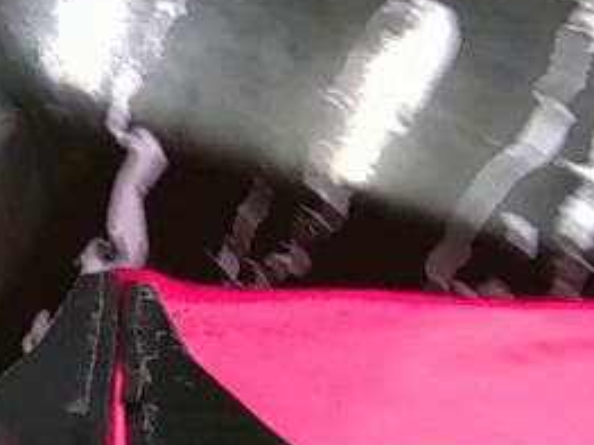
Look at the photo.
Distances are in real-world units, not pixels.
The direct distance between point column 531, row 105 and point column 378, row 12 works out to 5.2 cm.
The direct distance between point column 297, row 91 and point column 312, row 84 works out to 0.4 cm.
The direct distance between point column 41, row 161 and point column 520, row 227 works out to 13.1 cm.
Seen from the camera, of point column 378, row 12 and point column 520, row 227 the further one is point column 520, row 227.
